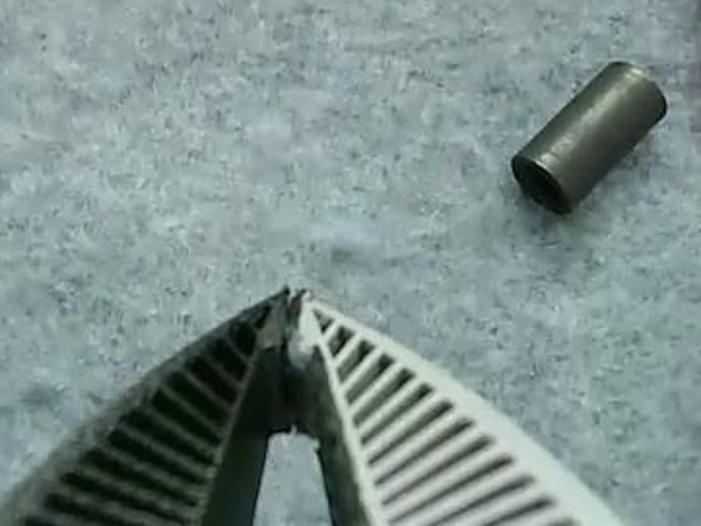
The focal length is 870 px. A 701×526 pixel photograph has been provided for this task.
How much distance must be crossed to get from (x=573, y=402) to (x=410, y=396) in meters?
0.095

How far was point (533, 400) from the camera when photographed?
19.3 centimetres

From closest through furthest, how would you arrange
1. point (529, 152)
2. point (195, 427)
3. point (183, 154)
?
point (195, 427) → point (529, 152) → point (183, 154)

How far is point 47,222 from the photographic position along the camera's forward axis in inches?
8.33

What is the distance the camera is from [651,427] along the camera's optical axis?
0.624 ft

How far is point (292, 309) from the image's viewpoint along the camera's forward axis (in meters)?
0.129

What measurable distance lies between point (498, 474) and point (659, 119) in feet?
0.429

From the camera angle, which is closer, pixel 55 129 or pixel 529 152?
pixel 529 152

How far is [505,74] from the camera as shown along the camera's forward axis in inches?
8.51

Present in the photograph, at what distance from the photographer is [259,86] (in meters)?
0.219

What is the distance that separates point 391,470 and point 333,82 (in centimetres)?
13.9

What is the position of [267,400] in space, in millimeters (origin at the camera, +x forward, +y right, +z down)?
(121, -11, 19)

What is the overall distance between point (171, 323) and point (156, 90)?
0.201 ft

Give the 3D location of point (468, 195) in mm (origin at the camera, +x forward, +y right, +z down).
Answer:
(207, 28, -16)

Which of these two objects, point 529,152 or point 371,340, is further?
point 529,152

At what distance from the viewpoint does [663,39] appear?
0.709 feet

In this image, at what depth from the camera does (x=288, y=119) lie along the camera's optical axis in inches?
8.50

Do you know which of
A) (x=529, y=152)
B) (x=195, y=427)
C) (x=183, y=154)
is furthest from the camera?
(x=183, y=154)

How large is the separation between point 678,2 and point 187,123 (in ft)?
0.420

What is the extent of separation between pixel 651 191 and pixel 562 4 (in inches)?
2.13

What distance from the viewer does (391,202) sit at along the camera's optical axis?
208 mm

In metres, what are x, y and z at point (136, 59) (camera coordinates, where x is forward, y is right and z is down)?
(0.224, -0.056, -0.053)
